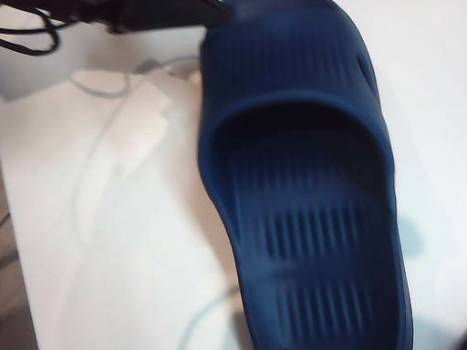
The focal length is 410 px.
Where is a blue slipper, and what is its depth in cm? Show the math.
Pixel: (297, 159)
Opposite edges: (221, 217), (393, 176)
Span in pixels = sqrt((393 - 221)^2 + (217 - 176)^2) = 177 px
Actual span ≈ 10.3 cm
Depth = focal length * actual span / span in pixels = 410 * 10.3 / 177 = 23.9 cm
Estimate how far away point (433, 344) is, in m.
0.221
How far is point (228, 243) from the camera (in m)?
0.274
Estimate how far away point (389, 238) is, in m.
0.226
